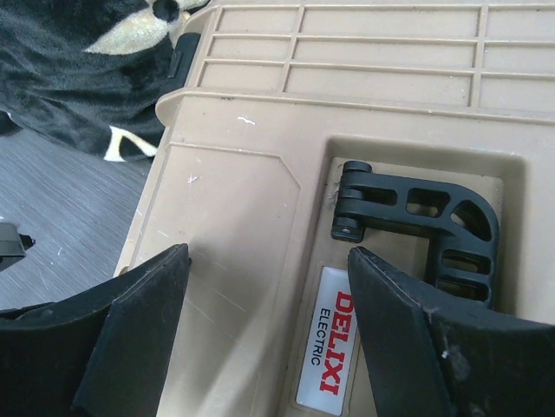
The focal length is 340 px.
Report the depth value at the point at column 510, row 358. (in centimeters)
about 5.0 centimeters
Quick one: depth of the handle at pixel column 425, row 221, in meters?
about 0.137 meters
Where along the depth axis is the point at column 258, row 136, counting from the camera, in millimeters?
about 170 millimeters
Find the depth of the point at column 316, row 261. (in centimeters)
about 15.7 centimeters
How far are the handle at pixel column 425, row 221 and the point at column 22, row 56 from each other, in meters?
about 0.354 meters
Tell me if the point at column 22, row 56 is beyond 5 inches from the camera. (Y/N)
Y
